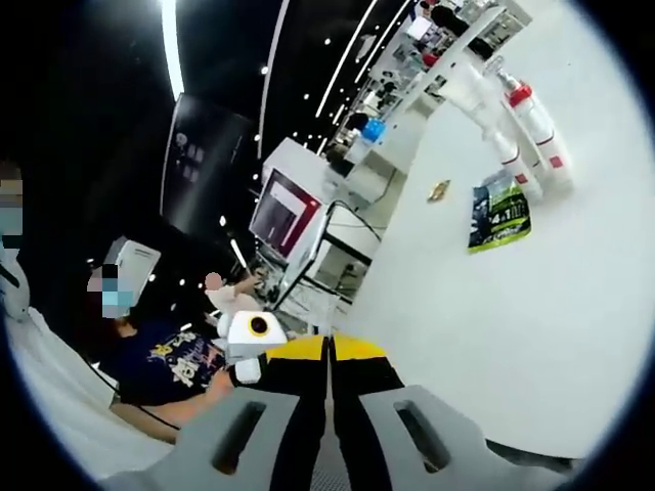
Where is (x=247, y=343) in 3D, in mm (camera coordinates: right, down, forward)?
(-97, 119, 221)

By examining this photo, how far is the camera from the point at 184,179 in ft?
2.281

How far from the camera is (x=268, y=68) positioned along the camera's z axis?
2.323m

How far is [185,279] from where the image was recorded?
12.671ft

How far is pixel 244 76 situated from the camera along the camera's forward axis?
2.182 m

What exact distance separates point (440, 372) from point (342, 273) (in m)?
2.335

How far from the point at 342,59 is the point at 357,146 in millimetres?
2813

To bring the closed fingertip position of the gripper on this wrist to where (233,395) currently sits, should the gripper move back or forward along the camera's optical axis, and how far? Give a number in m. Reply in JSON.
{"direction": "back", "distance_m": 0.075}

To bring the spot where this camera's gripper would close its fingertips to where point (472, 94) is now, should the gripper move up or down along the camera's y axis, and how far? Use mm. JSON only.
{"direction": "up", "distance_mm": 221}

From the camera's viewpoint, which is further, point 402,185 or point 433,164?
point 402,185

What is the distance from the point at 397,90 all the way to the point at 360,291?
13.118 feet

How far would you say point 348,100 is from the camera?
4.957m

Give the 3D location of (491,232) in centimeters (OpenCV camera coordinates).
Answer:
(23.6, -1.3, 25.1)

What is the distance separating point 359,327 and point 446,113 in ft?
3.039

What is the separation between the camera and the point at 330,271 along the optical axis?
2571 mm

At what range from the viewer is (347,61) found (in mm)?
4067

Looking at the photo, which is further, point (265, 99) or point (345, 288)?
point (265, 99)

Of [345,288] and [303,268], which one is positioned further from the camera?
[345,288]

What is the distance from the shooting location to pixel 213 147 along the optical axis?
24.00 inches

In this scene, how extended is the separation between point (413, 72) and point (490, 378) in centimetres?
552.9

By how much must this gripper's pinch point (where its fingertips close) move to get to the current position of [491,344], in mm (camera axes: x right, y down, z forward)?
(163, 54, 36)

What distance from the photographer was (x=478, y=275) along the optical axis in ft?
0.793

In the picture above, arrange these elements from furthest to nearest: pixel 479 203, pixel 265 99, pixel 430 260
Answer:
1. pixel 265 99
2. pixel 430 260
3. pixel 479 203

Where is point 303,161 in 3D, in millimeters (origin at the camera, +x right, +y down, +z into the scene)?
(-574, -1782, 4515)

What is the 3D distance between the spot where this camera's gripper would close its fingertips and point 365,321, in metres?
0.359

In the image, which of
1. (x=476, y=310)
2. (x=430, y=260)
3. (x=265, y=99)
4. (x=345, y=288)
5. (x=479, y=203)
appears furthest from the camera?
(x=265, y=99)

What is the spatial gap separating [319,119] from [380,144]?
3024 millimetres
